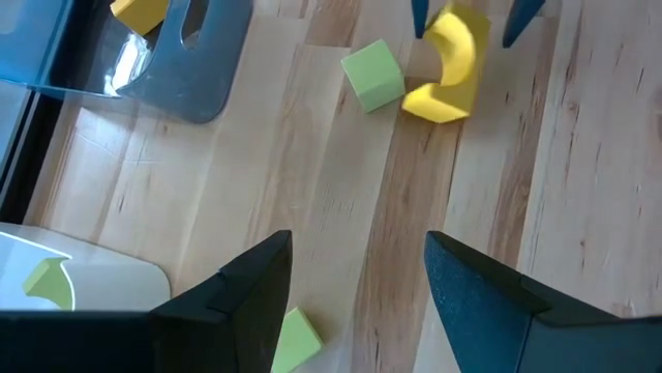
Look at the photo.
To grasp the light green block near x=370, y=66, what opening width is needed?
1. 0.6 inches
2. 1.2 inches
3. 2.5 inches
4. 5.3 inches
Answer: 2
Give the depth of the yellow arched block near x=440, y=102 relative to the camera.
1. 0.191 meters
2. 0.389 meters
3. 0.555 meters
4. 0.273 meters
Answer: 1
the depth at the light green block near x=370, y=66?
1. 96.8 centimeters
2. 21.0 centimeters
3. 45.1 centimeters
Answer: 2
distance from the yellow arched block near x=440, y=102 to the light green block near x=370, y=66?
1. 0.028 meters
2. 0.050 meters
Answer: 2
